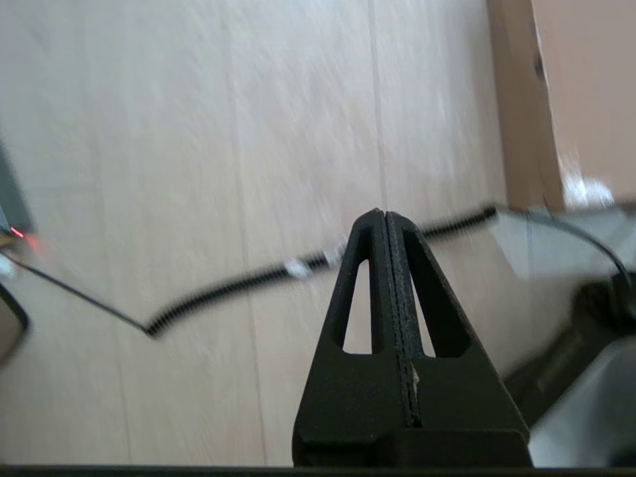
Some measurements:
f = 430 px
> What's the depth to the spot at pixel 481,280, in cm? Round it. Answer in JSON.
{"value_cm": 61}
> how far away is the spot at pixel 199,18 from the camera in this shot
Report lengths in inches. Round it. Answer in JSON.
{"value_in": 25}
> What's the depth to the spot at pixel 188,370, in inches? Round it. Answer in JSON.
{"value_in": 26}
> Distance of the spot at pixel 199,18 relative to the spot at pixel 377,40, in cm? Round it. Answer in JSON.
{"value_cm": 26}
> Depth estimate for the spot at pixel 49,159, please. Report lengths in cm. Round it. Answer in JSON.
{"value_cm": 66}
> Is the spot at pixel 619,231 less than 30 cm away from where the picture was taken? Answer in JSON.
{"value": false}
